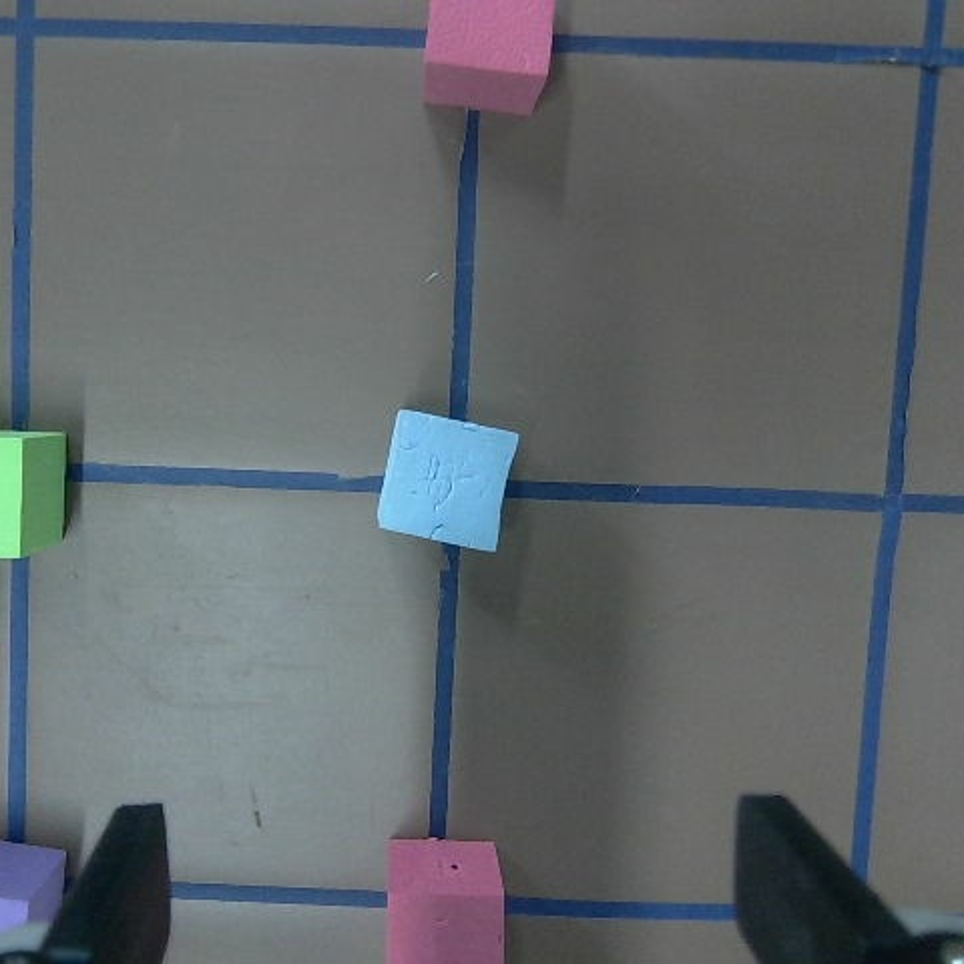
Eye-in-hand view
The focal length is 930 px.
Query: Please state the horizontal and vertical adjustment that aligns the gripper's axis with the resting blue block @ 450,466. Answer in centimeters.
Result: right 2.6 / up 3.5
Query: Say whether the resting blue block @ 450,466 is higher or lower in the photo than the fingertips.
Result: higher
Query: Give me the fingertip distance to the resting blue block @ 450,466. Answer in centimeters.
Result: 30.8
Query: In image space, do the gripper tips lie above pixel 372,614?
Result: no
